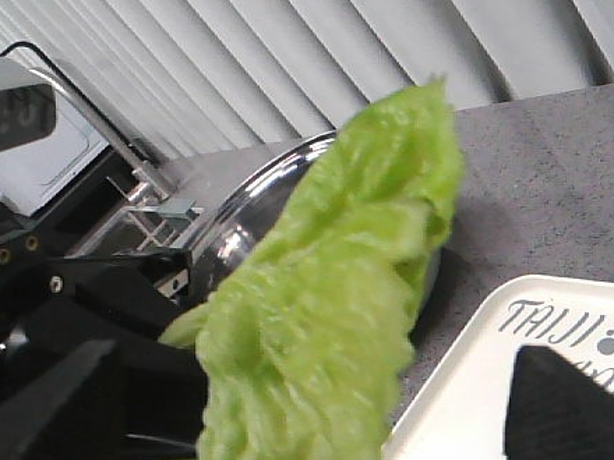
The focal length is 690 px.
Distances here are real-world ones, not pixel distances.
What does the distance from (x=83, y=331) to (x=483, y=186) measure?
0.544 metres

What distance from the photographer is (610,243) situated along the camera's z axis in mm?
504

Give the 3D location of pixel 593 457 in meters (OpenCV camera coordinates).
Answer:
(0.037, 0.029, 0.089)

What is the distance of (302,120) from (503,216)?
61.5 cm

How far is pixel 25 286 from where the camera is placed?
220 mm

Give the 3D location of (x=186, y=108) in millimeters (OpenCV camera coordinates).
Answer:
(-257, -261, 1482)

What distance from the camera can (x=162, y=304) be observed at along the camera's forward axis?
222 mm

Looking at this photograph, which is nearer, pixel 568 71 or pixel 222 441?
pixel 222 441

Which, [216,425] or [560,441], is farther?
[216,425]

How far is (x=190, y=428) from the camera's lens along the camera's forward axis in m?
0.200

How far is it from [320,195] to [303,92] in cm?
98.1

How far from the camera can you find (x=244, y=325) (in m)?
0.153

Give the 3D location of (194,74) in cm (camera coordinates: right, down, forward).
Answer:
(-21.6, -30.0, 133.7)

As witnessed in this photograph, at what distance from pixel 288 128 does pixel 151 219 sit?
411mm

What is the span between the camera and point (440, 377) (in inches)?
19.53

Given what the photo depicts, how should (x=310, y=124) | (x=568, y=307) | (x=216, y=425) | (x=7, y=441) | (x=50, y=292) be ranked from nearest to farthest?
1. (x=7, y=441)
2. (x=216, y=425)
3. (x=50, y=292)
4. (x=568, y=307)
5. (x=310, y=124)

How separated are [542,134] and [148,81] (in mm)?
1023

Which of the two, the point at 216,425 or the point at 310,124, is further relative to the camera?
the point at 310,124

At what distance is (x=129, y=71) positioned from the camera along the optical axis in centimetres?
153.5

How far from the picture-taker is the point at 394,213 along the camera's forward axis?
139 mm

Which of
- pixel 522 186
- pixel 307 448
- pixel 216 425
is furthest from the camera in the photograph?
pixel 522 186

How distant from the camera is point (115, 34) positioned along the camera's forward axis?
1420mm
